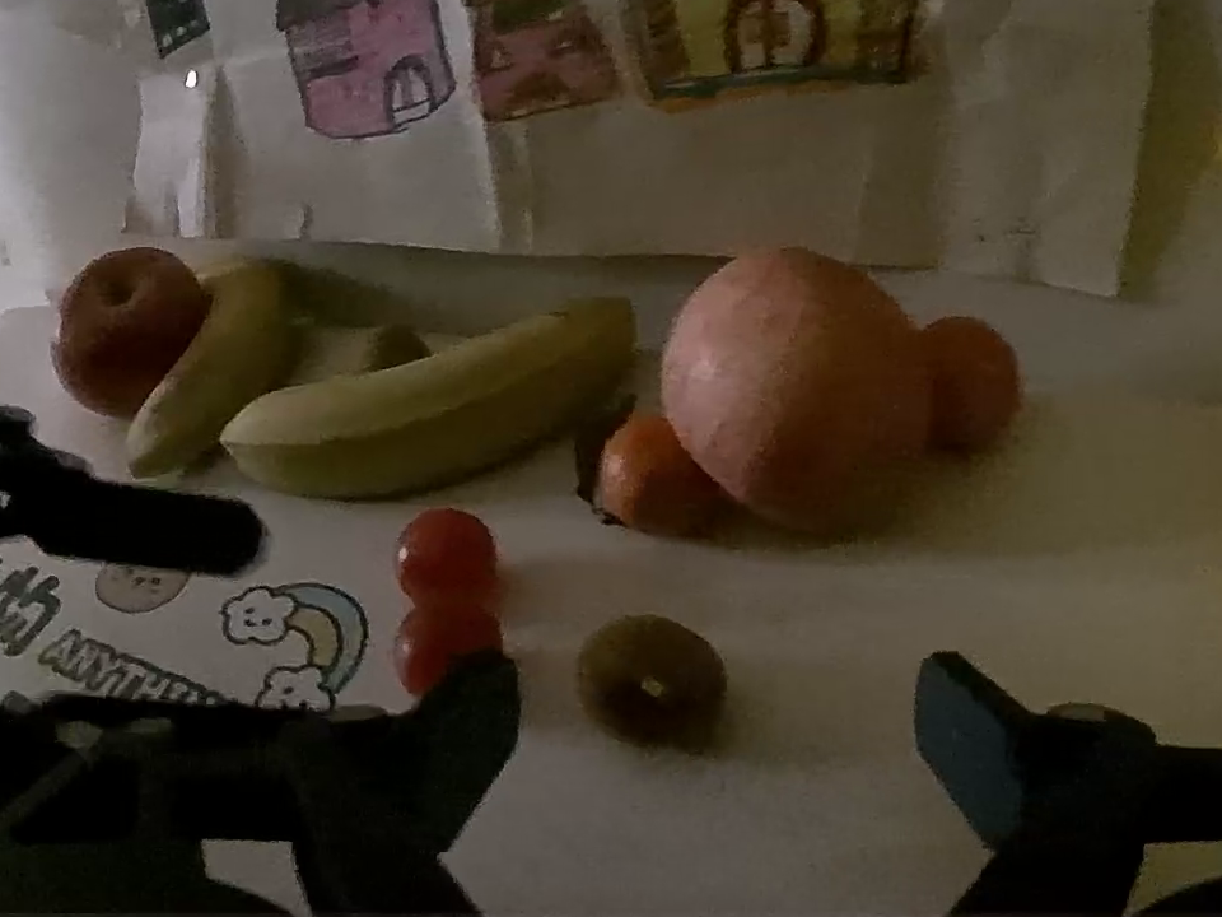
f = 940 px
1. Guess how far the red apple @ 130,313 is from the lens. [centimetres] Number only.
29.4
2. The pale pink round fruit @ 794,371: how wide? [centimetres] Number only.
6.5
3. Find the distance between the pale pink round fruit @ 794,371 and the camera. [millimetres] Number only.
196
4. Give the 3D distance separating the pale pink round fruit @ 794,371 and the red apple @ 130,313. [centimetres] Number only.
25.2
